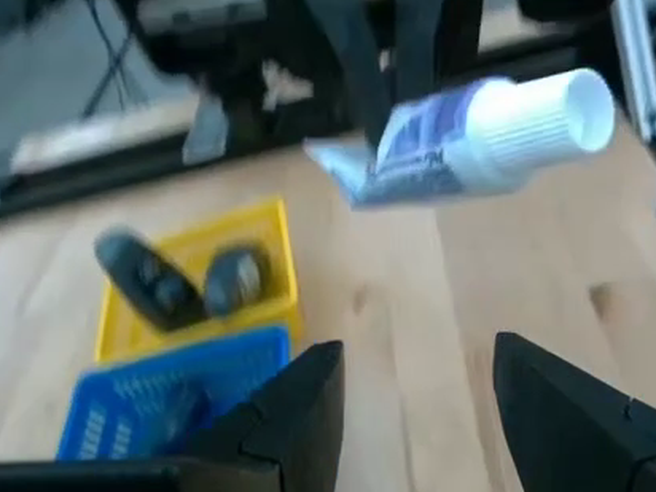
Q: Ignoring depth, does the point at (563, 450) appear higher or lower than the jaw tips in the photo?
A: Lower
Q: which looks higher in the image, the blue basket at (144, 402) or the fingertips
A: The fingertips
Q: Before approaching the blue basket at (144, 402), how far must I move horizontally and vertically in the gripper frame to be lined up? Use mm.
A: Left: 172 mm / down: 165 mm
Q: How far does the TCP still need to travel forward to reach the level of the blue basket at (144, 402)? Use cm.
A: 21.5 cm
